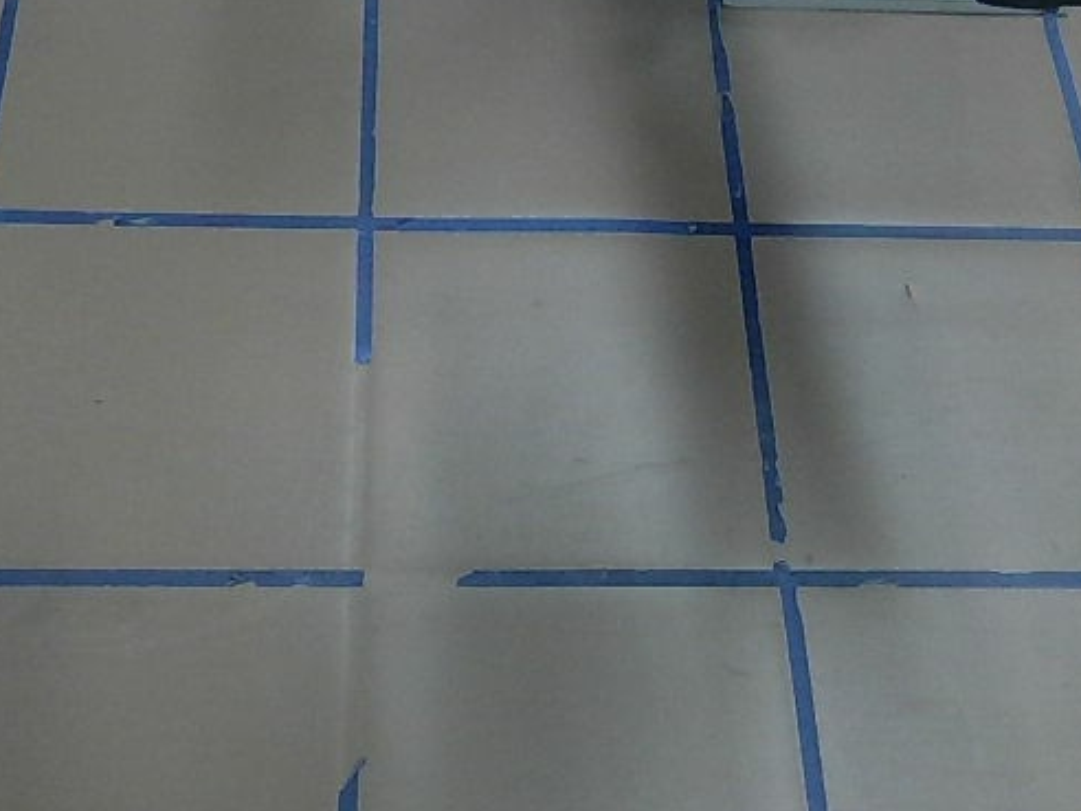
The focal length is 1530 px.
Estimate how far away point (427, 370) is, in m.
0.92
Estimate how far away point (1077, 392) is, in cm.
93.8
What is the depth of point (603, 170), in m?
1.00
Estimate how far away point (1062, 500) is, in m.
0.90
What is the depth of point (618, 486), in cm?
88.7
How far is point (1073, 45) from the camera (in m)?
1.07
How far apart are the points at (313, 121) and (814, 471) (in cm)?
39.1
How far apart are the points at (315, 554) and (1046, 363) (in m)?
0.46
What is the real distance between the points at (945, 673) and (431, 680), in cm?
28.1
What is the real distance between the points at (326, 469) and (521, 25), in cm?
35.7
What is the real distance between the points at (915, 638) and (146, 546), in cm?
43.1
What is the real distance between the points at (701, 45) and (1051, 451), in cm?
35.8
